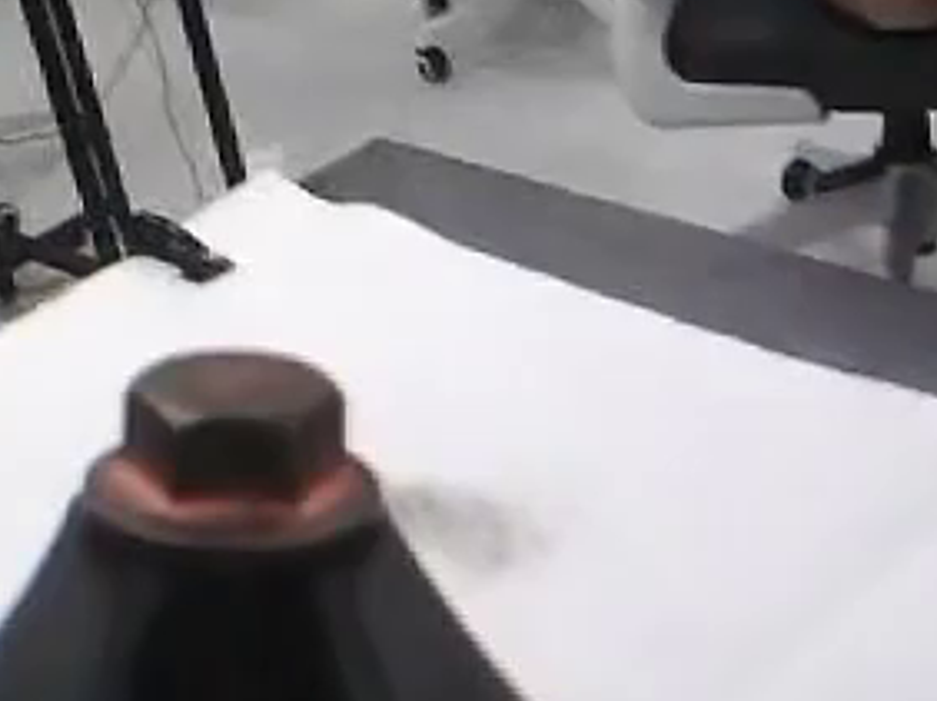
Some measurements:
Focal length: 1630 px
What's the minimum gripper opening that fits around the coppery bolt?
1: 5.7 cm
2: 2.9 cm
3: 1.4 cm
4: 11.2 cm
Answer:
3
